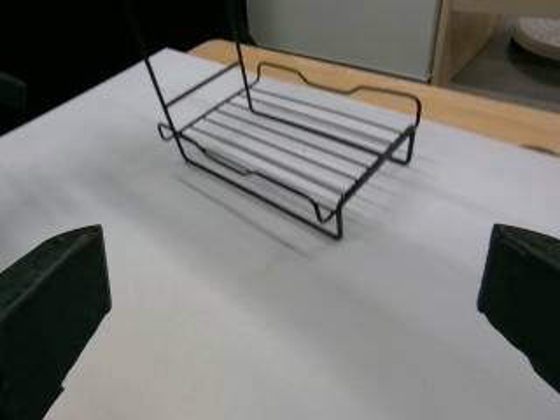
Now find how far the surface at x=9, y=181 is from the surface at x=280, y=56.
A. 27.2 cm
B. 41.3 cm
B
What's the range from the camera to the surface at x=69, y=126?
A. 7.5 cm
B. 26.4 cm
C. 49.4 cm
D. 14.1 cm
C
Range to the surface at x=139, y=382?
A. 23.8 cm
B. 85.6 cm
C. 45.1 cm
A
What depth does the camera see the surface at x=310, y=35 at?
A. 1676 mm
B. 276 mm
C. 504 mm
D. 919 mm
A
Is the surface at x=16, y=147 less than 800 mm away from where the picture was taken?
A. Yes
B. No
A
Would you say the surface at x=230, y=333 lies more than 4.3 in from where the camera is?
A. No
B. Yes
B
